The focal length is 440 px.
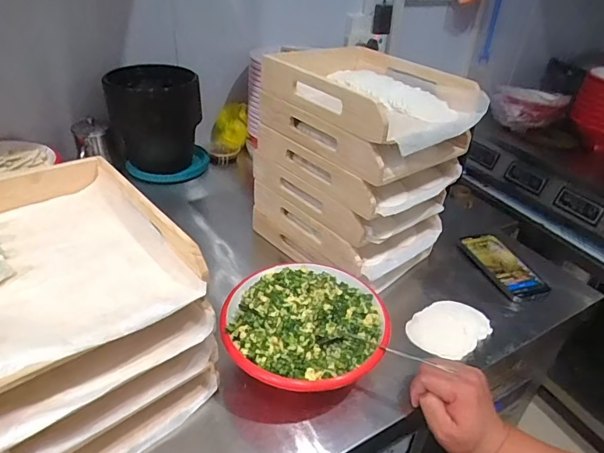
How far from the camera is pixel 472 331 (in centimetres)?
59.7

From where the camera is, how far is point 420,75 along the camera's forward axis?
2.123 ft

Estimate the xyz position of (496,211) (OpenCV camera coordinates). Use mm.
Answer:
(573, -45, 1261)

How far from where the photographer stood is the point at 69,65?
35.40 inches

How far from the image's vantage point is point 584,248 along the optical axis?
3.745 feet

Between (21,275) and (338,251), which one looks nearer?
(21,275)

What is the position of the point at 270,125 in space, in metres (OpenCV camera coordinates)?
(-0.047, -0.153, 0.667)

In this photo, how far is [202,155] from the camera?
100.3cm

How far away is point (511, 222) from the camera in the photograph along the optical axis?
1253 millimetres

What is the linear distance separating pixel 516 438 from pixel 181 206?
659mm

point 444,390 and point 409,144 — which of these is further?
point 409,144

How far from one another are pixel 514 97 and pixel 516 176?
0.253m

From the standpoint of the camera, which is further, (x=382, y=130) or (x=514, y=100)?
(x=514, y=100)

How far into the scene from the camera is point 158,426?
46.8cm

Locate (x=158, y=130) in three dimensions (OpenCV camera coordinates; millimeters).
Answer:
(-276, -186, 862)

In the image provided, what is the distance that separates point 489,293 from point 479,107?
29.0 cm

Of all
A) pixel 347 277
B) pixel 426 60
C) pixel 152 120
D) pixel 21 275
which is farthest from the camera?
pixel 426 60

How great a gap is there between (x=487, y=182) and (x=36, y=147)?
1.202m

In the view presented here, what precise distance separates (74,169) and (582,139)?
4.345 ft

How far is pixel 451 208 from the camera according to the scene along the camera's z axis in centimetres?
126.2

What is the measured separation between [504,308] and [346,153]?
348 millimetres

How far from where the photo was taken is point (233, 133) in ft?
3.437

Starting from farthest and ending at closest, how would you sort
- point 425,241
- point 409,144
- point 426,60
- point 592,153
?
1. point 426,60
2. point 592,153
3. point 425,241
4. point 409,144
